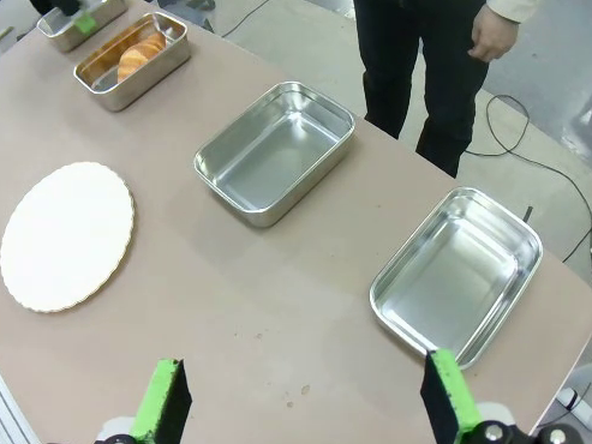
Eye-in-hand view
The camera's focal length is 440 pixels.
Input: Estimate how far from the lens point 591,401 is. Report lengths in cm. A rough figure will do. Return JSON.
Output: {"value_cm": 112}
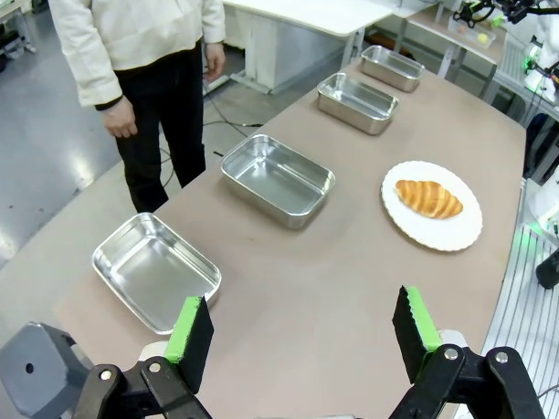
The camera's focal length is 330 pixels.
Input: Estimate how far from the lens point 263,265 is. Report lengths in cm. A rough figure will do. Return JSON.
Output: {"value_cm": 52}
